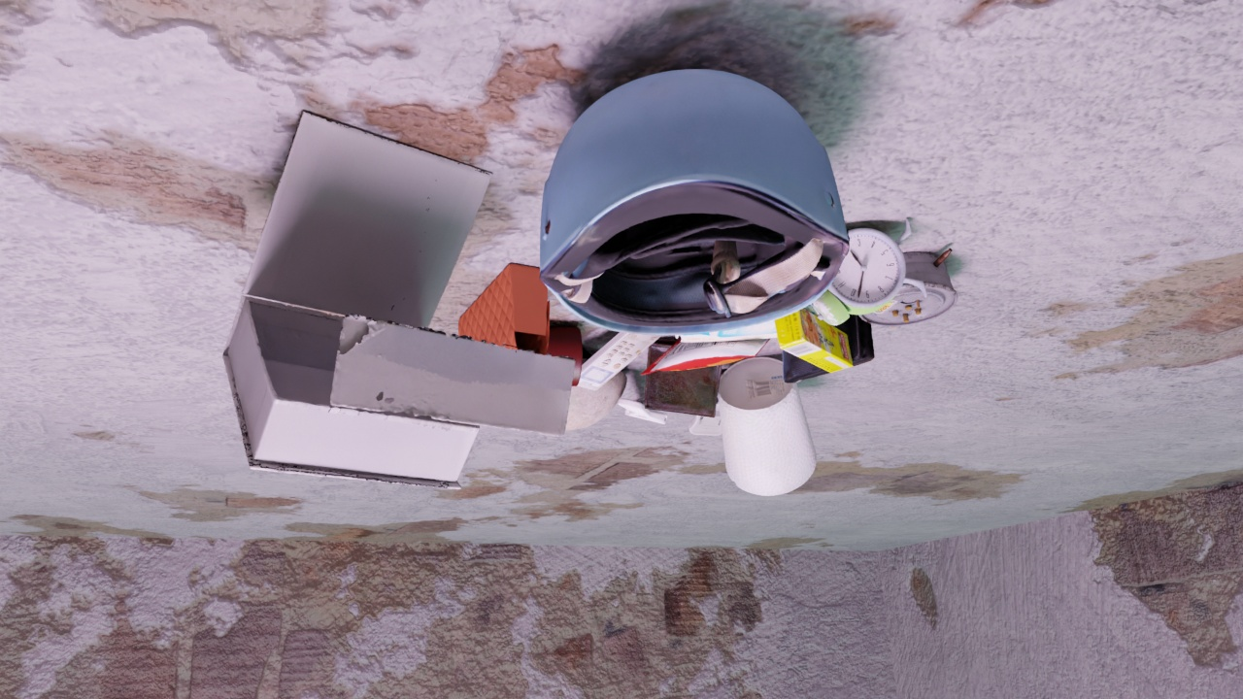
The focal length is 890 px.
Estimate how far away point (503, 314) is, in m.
0.959
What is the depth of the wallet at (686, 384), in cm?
118.2
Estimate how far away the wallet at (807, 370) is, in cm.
104.9
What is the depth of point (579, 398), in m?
1.197
